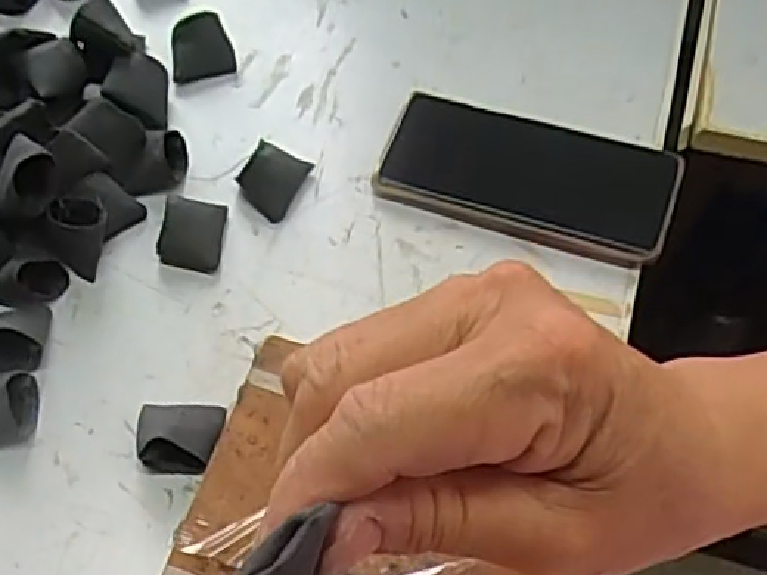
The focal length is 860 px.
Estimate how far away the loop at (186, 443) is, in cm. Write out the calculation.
Edges: (135, 432), (221, 432)
Physical size ≈ 4.3 cm
Size in pixels = 221 - 135 = 86 px
Distance = focal length × physical size / size in pixels = 860 × 4.3 / 86 = 43.0 cm
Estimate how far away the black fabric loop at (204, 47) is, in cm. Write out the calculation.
Edges: (203, 11), (203, 80)
Physical size ≈ 4.3 cm
Size in pixels = 80 - 11 = 69 px
Distance = focal length × physical size / size in pixels = 860 × 4.3 / 69 = 53.6 cm
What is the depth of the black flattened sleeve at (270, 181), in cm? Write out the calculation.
Edges: (290, 153), (256, 211)
Physical size ≈ 3.9 cm
Size in pixels = √((290 - 256)² + (211 - 153)²) = 67 px
Distance = focal length × physical size / size in pixels = 860 × 3.9 / 67 = 50.1 cm
